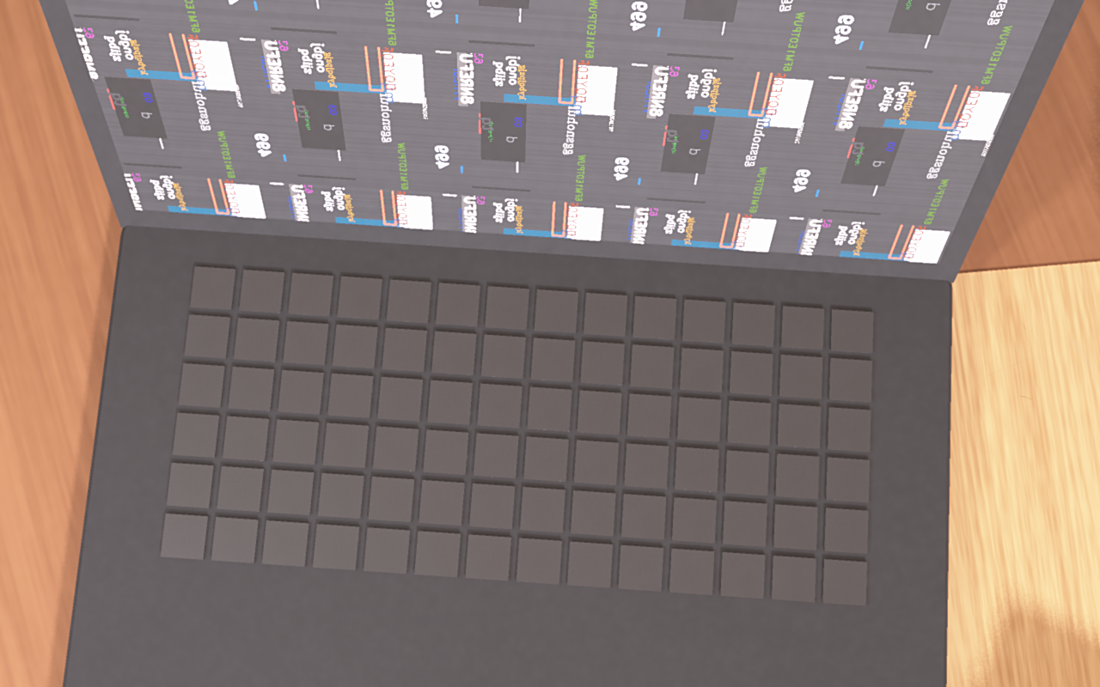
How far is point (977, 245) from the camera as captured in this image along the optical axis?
46.1 cm

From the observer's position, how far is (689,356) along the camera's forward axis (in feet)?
1.444

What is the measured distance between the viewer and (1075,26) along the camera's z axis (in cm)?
47.5

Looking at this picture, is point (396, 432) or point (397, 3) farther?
point (396, 432)

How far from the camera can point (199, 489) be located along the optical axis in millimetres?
432

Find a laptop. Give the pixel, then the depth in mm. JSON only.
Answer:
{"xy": [534, 335], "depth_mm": 442}

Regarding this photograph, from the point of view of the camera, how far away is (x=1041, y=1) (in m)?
0.348

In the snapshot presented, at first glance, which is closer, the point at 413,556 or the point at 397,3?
the point at 397,3

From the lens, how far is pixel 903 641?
42.5 centimetres

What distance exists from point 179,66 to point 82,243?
0.111m

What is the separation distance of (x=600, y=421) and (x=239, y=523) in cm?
14.1

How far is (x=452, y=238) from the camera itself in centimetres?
44.4

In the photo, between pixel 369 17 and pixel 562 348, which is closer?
pixel 369 17

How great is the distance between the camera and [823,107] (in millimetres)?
384

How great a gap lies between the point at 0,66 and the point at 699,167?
29.1 cm

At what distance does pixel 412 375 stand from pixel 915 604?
20.7cm

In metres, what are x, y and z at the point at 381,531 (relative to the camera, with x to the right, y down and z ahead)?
(-0.063, 0.071, 0.430)

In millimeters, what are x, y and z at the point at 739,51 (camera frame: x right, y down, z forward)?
(61, -94, 368)
